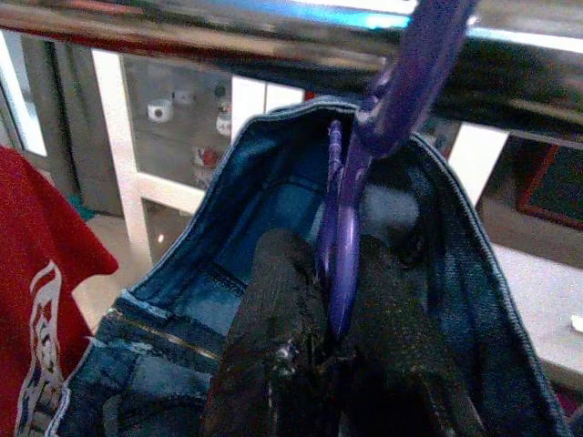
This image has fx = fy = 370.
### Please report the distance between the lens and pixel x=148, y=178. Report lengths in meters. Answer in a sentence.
Pixel x=148, y=178 sits 0.814m from the camera.

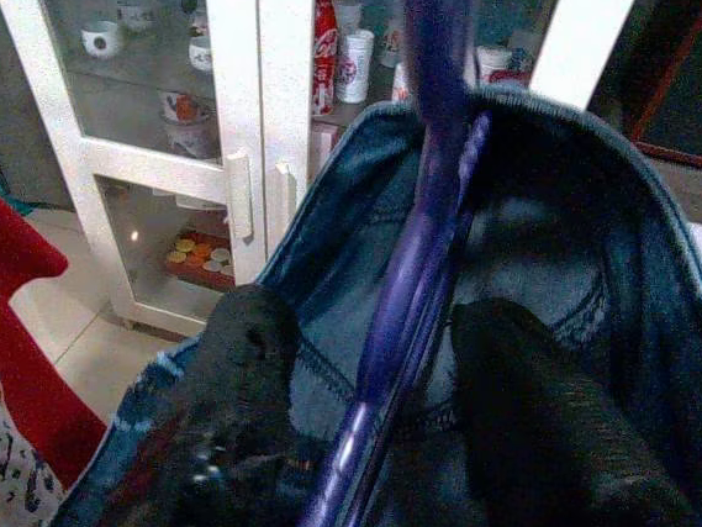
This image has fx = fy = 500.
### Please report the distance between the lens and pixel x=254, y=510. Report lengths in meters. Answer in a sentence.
Pixel x=254, y=510 sits 0.061m from the camera.

